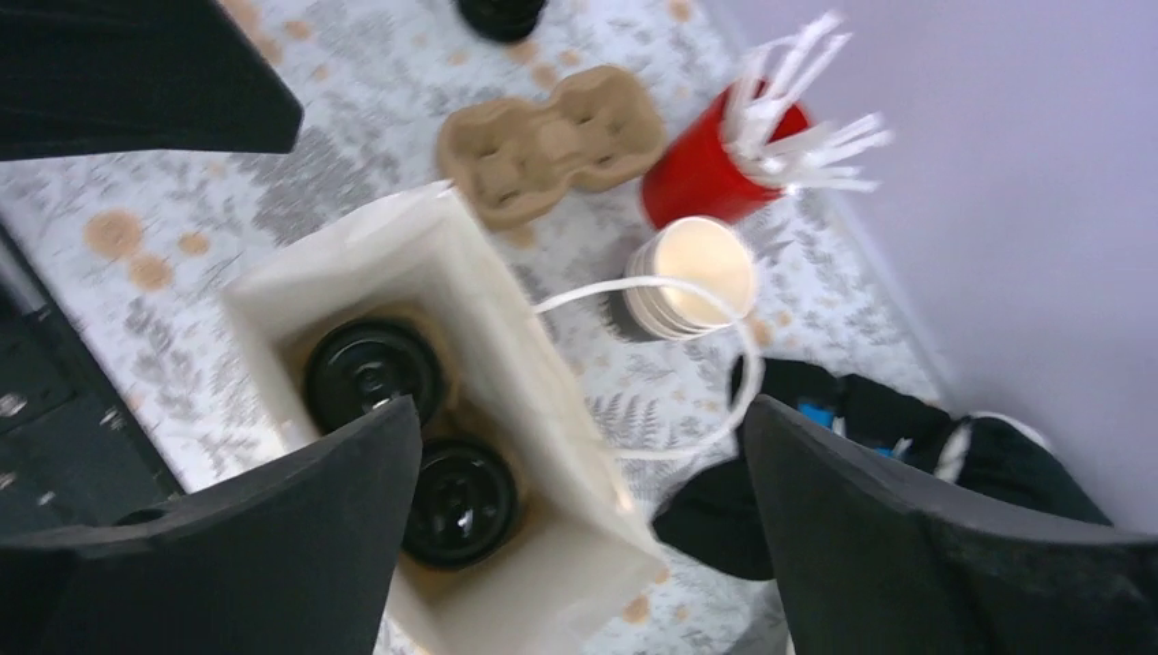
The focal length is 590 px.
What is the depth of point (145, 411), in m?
0.454
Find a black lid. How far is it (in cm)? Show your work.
Position in the image: (464, 508)
Opposite edges: (450, 568), (478, 444)
Span in pixels = √((478 − 450)² + (568 − 444)²) = 127 px
Physical span ≈ 8.2 cm
Distance = focal length × physical span / span in pixels = 590 × 8.2 / 127 = 38.1 cm
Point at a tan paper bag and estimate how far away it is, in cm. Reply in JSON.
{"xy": [403, 253], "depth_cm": 32.1}
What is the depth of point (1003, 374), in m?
0.678
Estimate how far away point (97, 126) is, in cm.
10.8
